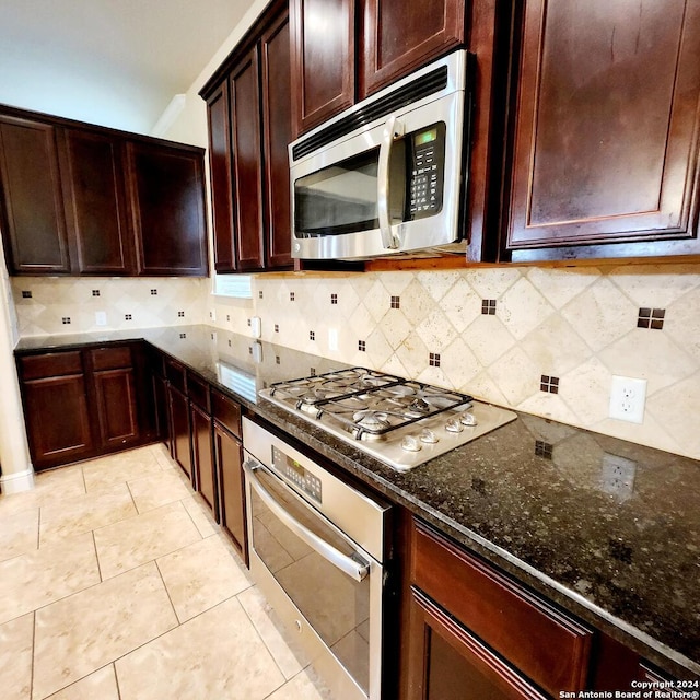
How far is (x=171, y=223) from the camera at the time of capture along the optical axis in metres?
3.20

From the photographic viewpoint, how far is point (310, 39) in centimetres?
138

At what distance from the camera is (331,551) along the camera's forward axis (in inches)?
40.2

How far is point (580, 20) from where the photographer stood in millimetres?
737

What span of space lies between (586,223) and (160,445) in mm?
3348

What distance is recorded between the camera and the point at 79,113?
3.73 metres

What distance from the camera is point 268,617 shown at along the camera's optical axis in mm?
1594

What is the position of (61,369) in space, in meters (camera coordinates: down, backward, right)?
(0.14, -2.69, -2.05)

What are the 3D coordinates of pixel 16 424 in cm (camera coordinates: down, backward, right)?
(49, -250, -220)

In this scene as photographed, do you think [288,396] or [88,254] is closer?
[288,396]

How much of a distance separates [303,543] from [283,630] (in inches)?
24.6

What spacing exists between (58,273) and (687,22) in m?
3.42

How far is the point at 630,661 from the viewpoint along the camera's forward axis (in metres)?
0.53

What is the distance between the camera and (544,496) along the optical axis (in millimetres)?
782

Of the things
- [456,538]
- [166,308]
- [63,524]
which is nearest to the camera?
[456,538]

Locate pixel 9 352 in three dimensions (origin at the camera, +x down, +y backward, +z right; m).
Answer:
(0.02, -2.38, -2.14)

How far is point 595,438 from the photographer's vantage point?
1.06 m

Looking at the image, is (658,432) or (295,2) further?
(295,2)

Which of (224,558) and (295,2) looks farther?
(224,558)

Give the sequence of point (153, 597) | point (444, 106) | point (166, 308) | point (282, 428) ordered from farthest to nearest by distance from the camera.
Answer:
point (166, 308) → point (153, 597) → point (282, 428) → point (444, 106)

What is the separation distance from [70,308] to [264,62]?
2.55m

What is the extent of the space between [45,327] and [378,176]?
3.25 m

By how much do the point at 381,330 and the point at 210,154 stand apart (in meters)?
1.67
